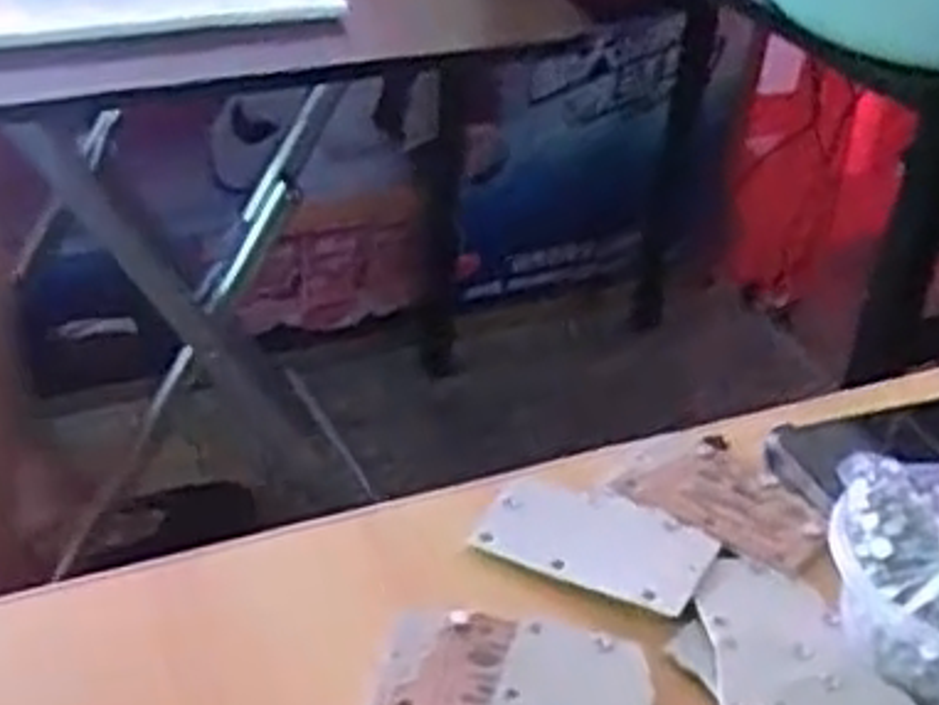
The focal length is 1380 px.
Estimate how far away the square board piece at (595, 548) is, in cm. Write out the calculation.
Edges: (489, 505), (703, 577)
Real span: about 8.6 cm
Span in the image = sqrt((703 - 489)^2 + (577 - 505)^2) = 226 px
Distance = focal length * real span / span in the image = 1380 * 8.6 / 226 = 52.5 cm
